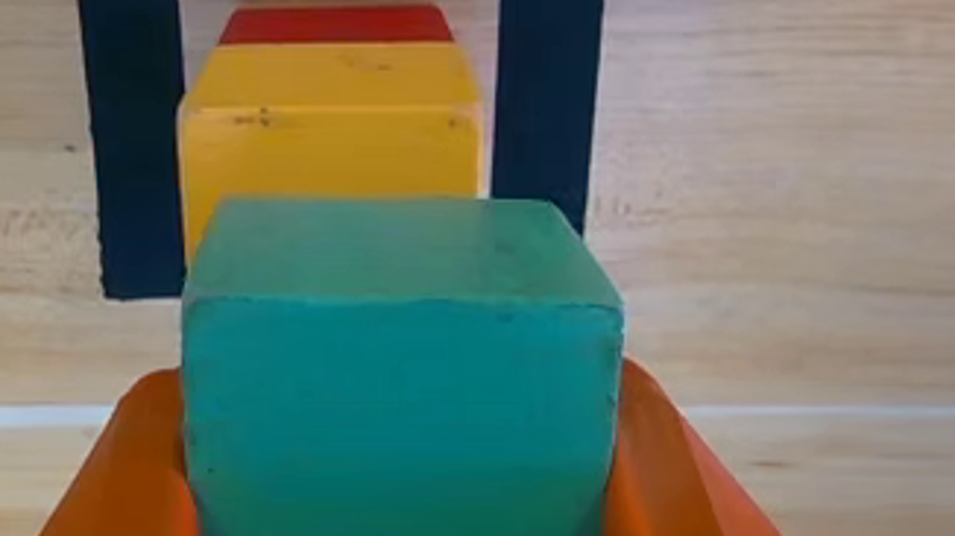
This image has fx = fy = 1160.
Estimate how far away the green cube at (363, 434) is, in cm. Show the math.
Physical span ≈ 4.2 cm
Edge pixels: (186, 434), (613, 434)
Apparent span = 613 - 186 = 427 px
Depth = focal length × physical span / apparent span = 1160 × 4.2 / 427 = 11.4 cm
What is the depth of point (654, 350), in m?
0.25
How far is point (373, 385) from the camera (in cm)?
11.1
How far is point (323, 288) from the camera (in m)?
0.11
